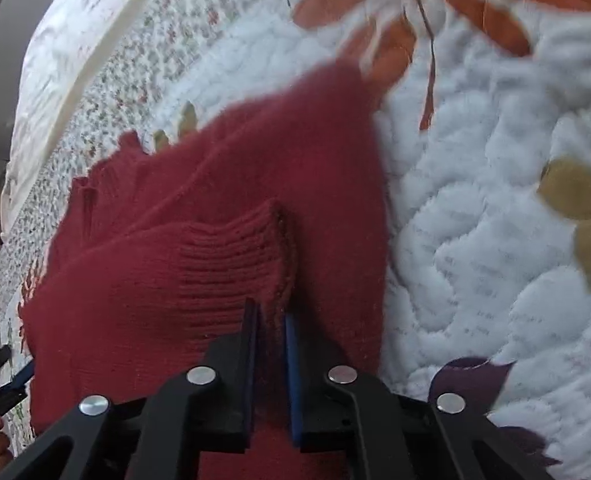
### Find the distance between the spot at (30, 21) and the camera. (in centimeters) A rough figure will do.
The spot at (30, 21) sits about 118 cm away.

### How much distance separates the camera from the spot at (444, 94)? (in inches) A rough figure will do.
4 in.

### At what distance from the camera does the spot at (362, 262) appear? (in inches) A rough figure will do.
About 4 in.

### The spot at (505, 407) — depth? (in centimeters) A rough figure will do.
About 9 cm from the camera.

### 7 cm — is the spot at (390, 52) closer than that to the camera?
No.

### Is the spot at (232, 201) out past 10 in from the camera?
No.

